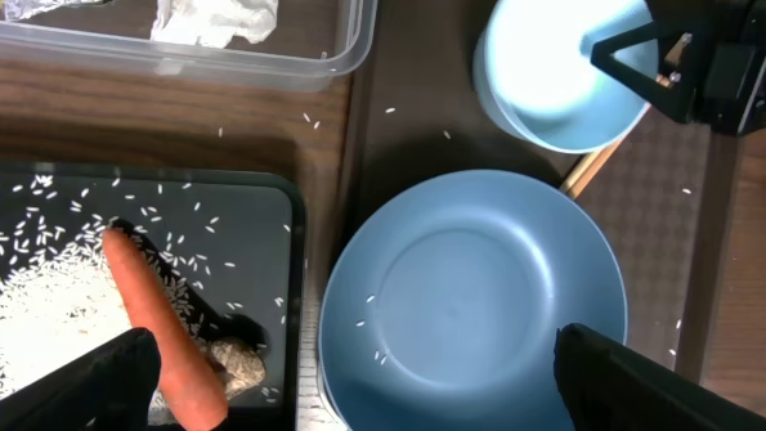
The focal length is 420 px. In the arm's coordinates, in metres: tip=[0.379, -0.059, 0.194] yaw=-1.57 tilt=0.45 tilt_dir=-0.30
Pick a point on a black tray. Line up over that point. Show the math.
Black tray: pixel (135, 188)
Spot straight below the gripper: (314, 240)
Offset right in the picture ≈ -0.118 m
Offset up in the picture ≈ 0.035 m
Picture right, in the arm's axes = (cos(yaw), sin(yaw)) = (cos(-1.57), sin(-1.57)) = (0.001, -1.000)
Picture up, in the arm's axes = (-sin(yaw), cos(yaw)) = (1.000, 0.001)
Move = offset right * picture right + offset up * picture up = -0.118 * (0.001, -1.000) + 0.035 * (1.000, 0.001) = (0.035, 0.118) m
Target = tip + move = (0.379, -0.059) + (0.035, 0.118) = (0.414, 0.059) m
Length of the move = sqrt(0.035^2 + 0.118^2) = 0.123 m
Lined up before moving (within 0.02 m)? 0.123 >= 0.02, so no
